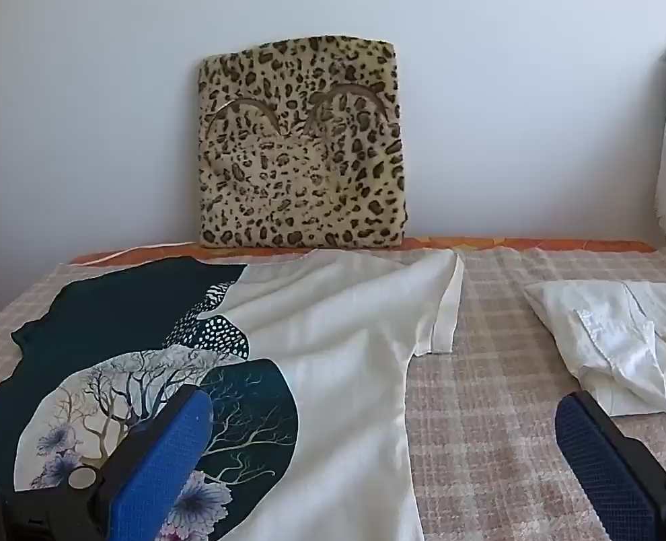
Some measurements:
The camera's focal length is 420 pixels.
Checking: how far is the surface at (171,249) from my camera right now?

75.6 centimeters

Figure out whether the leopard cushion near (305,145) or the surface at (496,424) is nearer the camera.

the surface at (496,424)

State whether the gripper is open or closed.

It is open.

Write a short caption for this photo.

A robot gripper reaches over a white and dark green T-shirt with a tree design, with a leopard-print item propped against the wall behind.

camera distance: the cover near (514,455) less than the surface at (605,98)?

yes

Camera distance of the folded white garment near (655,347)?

31.1 centimeters

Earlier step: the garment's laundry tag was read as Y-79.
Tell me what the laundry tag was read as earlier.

The laundry tag was read as Y-79.

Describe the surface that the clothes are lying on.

The clothes are lying on a soft, checked cover in pale pinkish-brown and cream.

